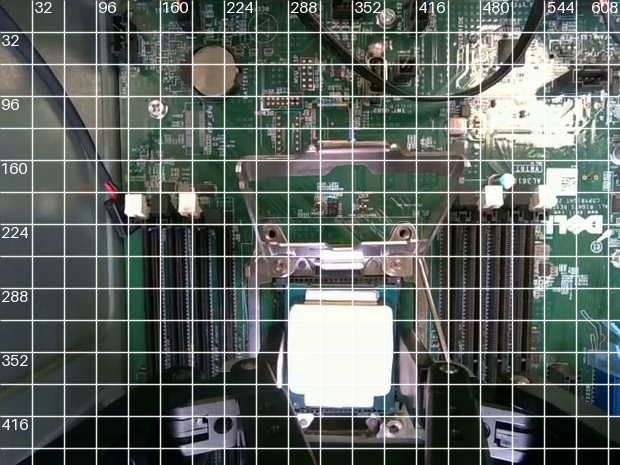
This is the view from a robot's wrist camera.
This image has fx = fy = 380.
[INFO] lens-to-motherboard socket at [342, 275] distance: 16 cm
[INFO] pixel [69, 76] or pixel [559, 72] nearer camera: pixel [69, 76]
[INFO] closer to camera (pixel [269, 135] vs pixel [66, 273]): pixel [66, 273]
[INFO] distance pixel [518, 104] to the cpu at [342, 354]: 13 cm
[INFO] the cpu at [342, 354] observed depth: 15 cm
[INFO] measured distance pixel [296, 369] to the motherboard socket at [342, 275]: 4 cm
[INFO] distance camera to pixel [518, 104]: 16 cm
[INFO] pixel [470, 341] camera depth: 16 cm
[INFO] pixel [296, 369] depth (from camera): 15 cm
